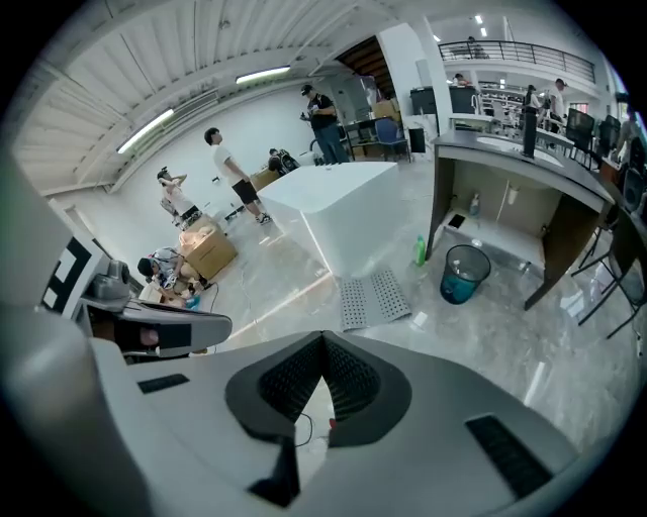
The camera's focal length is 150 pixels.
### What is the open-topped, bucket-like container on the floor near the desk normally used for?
It is normally used for collecting rubbish.

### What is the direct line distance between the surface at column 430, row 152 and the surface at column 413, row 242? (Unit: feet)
6.8

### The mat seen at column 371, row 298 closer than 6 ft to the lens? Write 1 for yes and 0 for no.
1

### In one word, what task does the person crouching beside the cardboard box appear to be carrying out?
Unpacking

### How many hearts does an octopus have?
Three hearts

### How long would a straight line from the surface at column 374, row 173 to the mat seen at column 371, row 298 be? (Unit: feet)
2.6

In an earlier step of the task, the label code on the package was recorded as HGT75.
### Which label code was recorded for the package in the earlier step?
The recorded label code was HGT75.

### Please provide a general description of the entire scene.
The photo is a wide, fisheye view of a bright indoor space with a glossy floor, white walls and a high ceiling. Several people are standing or crouching among furniture and cardboard boxes, and a railed upper level is visible in the background. Part of a grey device with a dark central opening fills the foreground.

